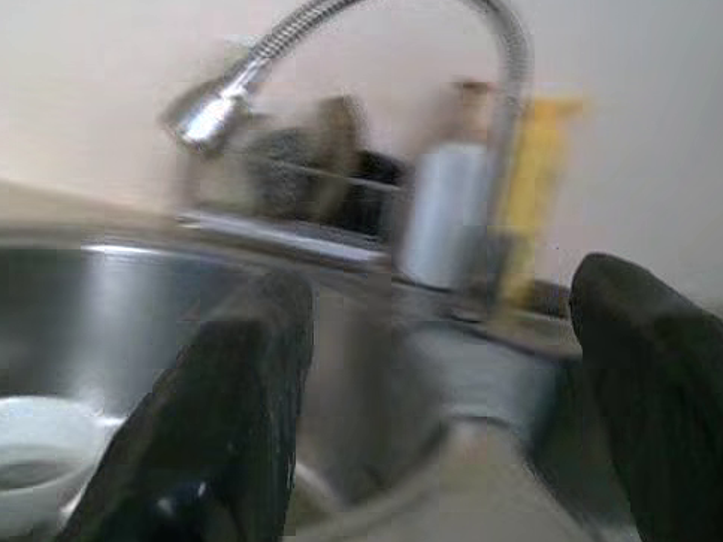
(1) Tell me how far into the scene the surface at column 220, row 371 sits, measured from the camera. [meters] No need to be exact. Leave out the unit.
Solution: 0.07
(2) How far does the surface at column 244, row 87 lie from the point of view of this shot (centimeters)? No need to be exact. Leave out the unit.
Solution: 37
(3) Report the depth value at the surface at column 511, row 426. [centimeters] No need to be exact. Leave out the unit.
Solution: 32
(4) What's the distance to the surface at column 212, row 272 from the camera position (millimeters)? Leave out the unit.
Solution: 534
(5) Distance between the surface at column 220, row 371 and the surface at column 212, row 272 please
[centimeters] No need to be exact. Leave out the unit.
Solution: 48
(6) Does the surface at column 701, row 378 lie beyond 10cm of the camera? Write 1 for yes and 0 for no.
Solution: 0
